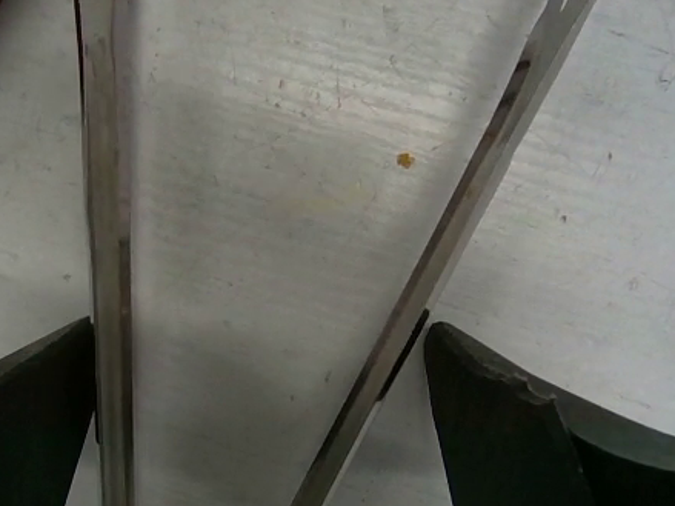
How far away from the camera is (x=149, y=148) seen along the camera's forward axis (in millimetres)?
145

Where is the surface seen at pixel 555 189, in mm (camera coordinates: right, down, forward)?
(52, -15, 150)

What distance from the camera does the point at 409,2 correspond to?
0.469 ft

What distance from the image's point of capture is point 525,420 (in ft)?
0.306

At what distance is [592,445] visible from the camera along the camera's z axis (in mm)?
78

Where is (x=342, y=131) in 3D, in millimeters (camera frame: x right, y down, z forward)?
(1, -29, 146)

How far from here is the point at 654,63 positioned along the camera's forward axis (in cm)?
14.7

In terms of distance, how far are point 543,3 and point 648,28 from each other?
25 mm

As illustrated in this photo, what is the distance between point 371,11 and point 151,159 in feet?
0.207

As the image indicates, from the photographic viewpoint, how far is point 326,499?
159mm

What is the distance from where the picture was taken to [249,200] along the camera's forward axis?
0.148 meters

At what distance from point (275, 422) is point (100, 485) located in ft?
0.169

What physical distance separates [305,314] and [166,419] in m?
0.046

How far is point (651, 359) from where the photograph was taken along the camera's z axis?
15.6cm

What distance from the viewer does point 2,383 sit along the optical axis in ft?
0.314

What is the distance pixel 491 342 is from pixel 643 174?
0.177ft

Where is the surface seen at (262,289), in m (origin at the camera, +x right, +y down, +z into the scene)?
(-0.019, 0.009, 0.151)

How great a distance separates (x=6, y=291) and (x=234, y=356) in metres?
0.061
